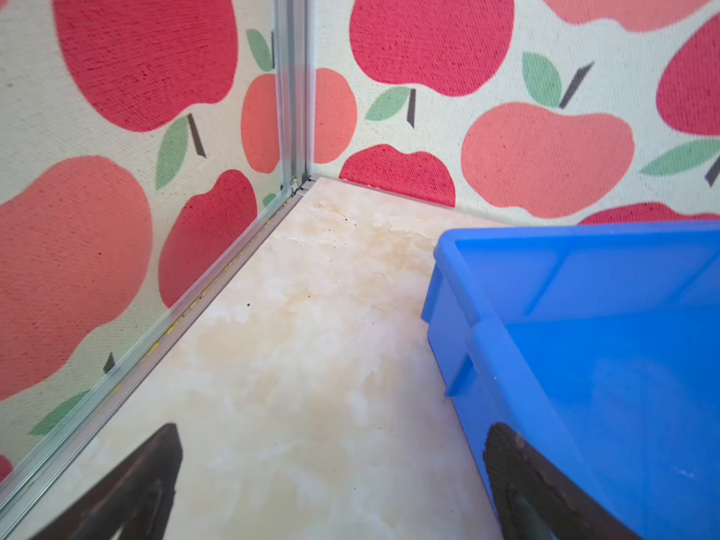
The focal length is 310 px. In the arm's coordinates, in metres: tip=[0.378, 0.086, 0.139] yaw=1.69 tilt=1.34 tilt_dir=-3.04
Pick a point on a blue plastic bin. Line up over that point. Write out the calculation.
Blue plastic bin: at (610, 336)
Going straight down, the gripper lands at: (320, 539)
Gap right in the image ≈ 0.256 m
Gap up in the image ≈ 0.127 m
Image right, in the arm's axes = (cos(yaw), sin(yaw)) = (cos(1.69), sin(1.69)) = (-0.119, 0.993)
Image up, in the arm's axes = (-sin(yaw), cos(yaw)) = (-0.993, -0.119)
Move = gap right × image right + gap up × image up = 0.256 × (-0.119, 0.993) + 0.127 × (-0.993, -0.119) = (-0.157, 0.239) m
Target = tip + move = (0.378, 0.086) + (-0.157, 0.239) = (0.221, 0.325) m
Length of the move = √((-0.157)² + 0.239²) = 0.286 m
Lined up before the move (within 0.02 m)? 0.286 ≥ 0.02, so no
